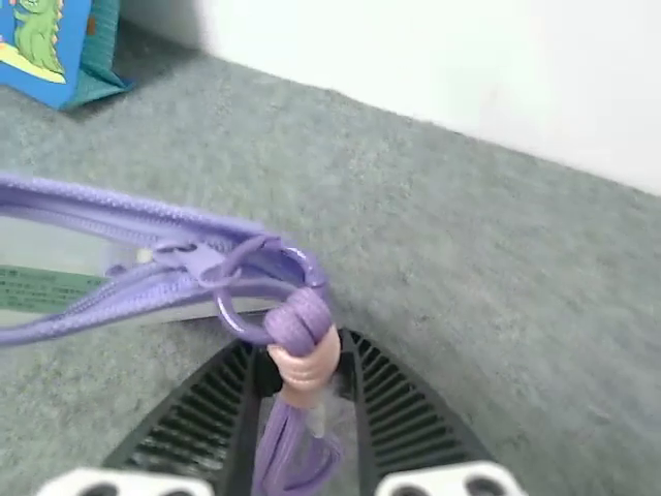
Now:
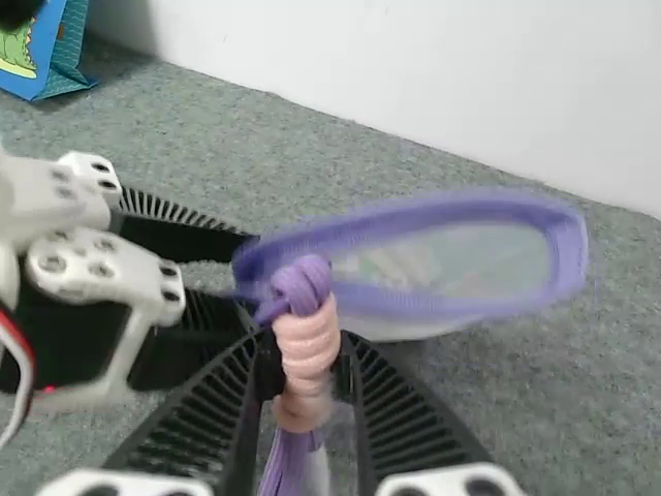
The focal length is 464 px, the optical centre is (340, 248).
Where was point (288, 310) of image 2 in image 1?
moved
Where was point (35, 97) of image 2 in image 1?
[65, 105]
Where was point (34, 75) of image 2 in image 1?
[63, 80]
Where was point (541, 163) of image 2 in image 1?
out of view
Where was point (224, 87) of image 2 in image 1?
[276, 84]
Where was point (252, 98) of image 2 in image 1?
[309, 98]
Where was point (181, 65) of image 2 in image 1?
[228, 59]
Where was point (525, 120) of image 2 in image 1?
out of view
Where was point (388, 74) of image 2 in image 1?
[481, 65]
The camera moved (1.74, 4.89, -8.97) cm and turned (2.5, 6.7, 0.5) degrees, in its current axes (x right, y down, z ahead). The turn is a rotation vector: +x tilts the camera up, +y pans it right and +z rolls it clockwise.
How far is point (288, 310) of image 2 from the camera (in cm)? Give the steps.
In image 1: it moved, so can't triangulate
Depth by eye: about 11.9 cm
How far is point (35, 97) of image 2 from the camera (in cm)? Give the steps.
In image 1: (65, 105)
Lens distortion: small
Without the rotation = (65, 105) rotated by (-2.5, -6.7, -0.5) degrees = (-11, 119)
Shift in x = -11 - 35 = -46 px
Pixels from centre = -11 - 340 = -351 px
Depth = (focal length * move right - pixels from centre * move ahead) / shift = (464 * 1.74 - (-351) * (-8.97)) / (-46) = (807.36 - 3148.47) / (-46) = -2341.11 / (-46) = 50.9 cm
